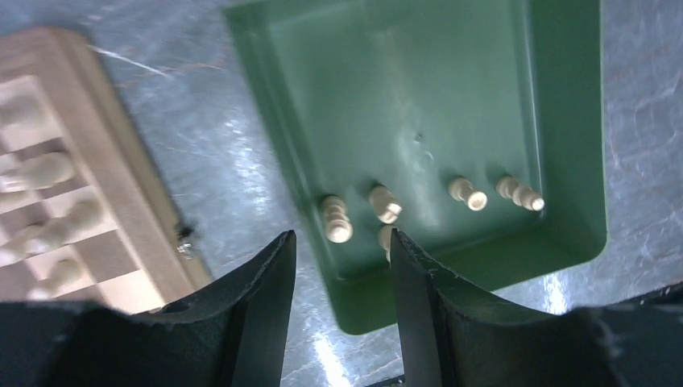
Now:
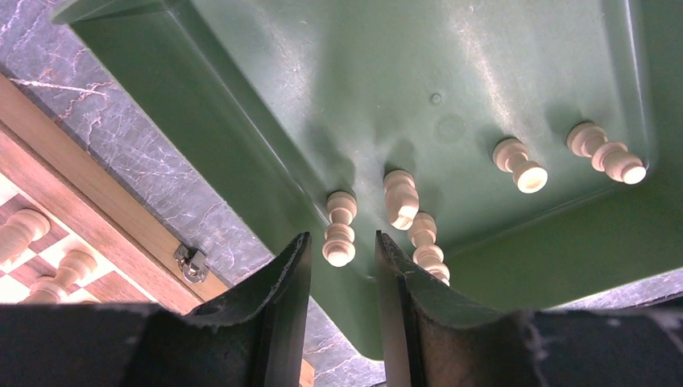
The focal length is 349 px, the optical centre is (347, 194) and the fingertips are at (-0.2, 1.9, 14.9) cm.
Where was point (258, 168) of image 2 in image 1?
[276, 165]
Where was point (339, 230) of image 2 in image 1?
[339, 216]
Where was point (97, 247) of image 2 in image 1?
[111, 203]
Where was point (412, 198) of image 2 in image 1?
[396, 201]
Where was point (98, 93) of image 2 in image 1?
[163, 74]
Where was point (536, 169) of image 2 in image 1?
[480, 194]
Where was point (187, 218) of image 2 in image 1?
[195, 197]
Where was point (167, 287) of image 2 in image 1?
[159, 256]
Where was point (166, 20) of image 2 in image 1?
[250, 38]
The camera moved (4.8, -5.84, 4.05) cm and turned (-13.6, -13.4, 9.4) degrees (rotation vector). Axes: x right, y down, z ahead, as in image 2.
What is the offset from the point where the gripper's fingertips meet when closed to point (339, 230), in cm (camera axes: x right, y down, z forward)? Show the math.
Match in image 1: (339, 216)
Lens distortion: small
With the camera's turn undone = (339, 216) rotated by (13.6, 13.4, -9.4) degrees = (419, 126)
Disparity in y = 126 - 230 = -104 px
Pixels from centre = 126 - 194 = -68 px
Depth = (focal length × move down - pixels from centre × move ahead) / disparity = (349 × (-5.84) - (-68) × 4.05) / (-104) = (-2038.16 - (-275.4)) / (-104) = -1762.76 / (-104) = 16.9 cm
Right of the camera = (x - centre x) × depth / focal length = (339 - 347) × 16.9 / 349 = -0.4 cm
Down from the camera = (y - centre y) × depth / focal length = (230 - 194) × 16.9 / 349 = 1.7 cm
From the fingertips = (right, down, depth) - fingertips = (-0.4, 1.7, 16.9) - (-0.2, 1.9, 14.9) = (-0.2, -0.2, 2.0) cm
Between the fingers? maybe
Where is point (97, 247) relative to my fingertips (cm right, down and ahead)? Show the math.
Match in image 1: (111, 203)
Lens distortion: small
With the camera's turn undone = (111, 203) rotated by (13.6, 13.4, -9.4) degrees = (211, 151)
Disparity in x = 211 - 97 = 114 px
Pixels from centre = 211 - 347 = -136 px
Depth = (focal length × move right - pixels from centre × move ahead) / disparity = (349 × 4.8 - (-136) × 4.05) / 114 = (1675.2 - (-550.8)) / 114 = 2226 / 114 = 19.5 cm
Right of the camera ≈ -14.1 cm
Down from the camera ≈ 3.0 cm
From the fingertips = (right, down, depth) - fingertips = (-14.1, 3.0, 19.5) - (-0.2, 1.9, 14.9) = (-13.9, 1.1, 4.6) cm
Between the fingers? no
